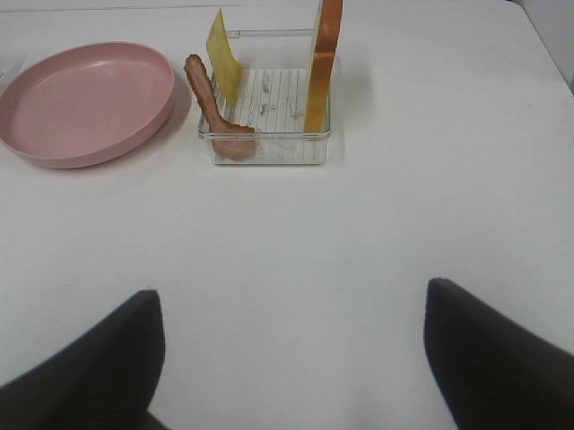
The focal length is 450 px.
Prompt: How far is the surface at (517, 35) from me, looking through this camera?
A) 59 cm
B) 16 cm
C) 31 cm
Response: A)

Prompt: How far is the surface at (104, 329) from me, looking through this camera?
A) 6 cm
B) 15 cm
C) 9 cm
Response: C)

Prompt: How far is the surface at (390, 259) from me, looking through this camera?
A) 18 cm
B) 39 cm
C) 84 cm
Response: B)

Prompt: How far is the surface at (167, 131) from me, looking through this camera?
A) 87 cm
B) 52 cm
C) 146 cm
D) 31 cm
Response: B)

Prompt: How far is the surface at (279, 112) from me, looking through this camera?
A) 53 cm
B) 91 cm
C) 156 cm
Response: A)

